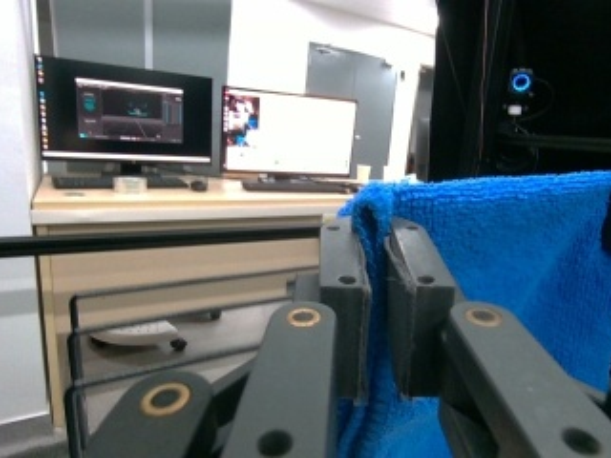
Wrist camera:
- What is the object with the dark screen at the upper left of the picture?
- A computer monitor
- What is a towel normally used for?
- Drying or wiping things
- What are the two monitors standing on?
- The two monitors are standing on a light wooden desk.
- Is the spot at (285, 104) at a shallower depth than the spot at (16, 329)? Return a boolean.
- False
- Which of the spot at (14, 262) or the spot at (146, 271) is the shorter distance from the camera?
- The spot at (14, 262) is the nearer one.
- Camera distance of the cloth at (512, 266)? (in metres)
- It's 0.14 m away.
